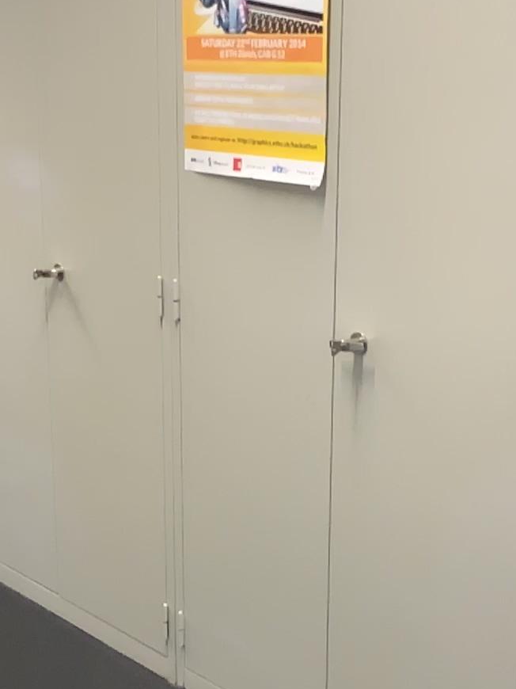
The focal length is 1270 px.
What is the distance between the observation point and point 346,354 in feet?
7.89

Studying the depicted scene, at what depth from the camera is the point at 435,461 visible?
2.31m

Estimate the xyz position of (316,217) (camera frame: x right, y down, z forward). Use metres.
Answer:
(0.11, -0.24, 2.43)

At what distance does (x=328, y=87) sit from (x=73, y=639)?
1.63 metres

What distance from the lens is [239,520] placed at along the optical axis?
2.74 meters

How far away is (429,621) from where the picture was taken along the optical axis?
7.78 ft

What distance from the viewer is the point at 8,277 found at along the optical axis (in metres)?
3.31

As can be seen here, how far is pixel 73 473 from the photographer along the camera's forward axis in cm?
322

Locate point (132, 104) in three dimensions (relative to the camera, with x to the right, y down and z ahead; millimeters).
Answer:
(-275, -524, 2787)

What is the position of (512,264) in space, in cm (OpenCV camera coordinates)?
(42, -13, 212)

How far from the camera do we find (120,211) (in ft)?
9.48

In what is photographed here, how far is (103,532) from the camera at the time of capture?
3.16 metres

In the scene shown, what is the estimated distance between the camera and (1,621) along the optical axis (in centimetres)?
332
